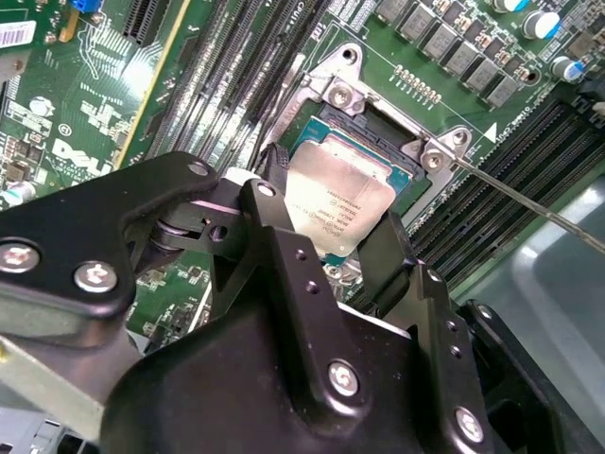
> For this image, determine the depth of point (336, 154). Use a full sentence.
In this image, the depth of point (336, 154) is roughly 14.3 cm.
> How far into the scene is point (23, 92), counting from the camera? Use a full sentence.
The camera's distance to point (23, 92) comes out to 14.8 cm.
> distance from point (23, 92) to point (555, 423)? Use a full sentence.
Point (23, 92) and point (555, 423) sit about 20.6 cm from each other.
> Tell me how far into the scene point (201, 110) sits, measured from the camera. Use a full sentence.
Seen from the camera, point (201, 110) lies at a depth of 14.8 cm.
